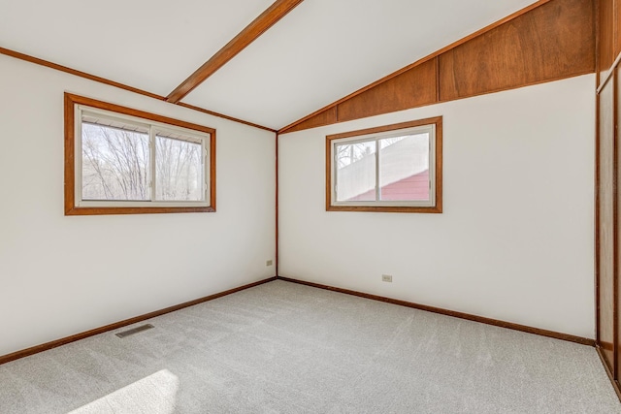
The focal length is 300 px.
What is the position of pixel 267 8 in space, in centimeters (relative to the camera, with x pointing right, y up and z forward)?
(-34, 156, 238)

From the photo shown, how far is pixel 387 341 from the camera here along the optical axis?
272 cm

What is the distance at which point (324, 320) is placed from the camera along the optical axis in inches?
128

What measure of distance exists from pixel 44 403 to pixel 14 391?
0.33 meters

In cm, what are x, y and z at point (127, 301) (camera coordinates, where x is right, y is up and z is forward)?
(-189, -97, 315)

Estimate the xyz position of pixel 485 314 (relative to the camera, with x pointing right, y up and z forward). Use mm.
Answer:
(1799, -1106, 3129)

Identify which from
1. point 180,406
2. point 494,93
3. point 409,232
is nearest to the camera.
point 180,406

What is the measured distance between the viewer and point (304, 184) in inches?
183

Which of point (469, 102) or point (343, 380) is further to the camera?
point (469, 102)

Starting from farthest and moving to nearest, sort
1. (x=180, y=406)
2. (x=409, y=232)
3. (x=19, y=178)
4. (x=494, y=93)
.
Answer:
(x=409, y=232), (x=494, y=93), (x=19, y=178), (x=180, y=406)

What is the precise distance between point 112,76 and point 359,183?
9.81 feet

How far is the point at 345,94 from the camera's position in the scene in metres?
4.03

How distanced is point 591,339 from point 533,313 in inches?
16.8

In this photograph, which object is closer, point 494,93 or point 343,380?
point 343,380

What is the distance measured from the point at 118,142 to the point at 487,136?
3.79 meters

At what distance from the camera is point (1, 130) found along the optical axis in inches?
93.4

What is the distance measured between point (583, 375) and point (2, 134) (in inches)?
184

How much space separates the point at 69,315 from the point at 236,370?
1708 millimetres

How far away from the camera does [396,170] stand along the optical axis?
3.82m

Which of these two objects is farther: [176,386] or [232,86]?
[232,86]

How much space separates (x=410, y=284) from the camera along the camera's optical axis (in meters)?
3.63

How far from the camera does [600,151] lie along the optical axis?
250 cm

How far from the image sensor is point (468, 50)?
125 inches
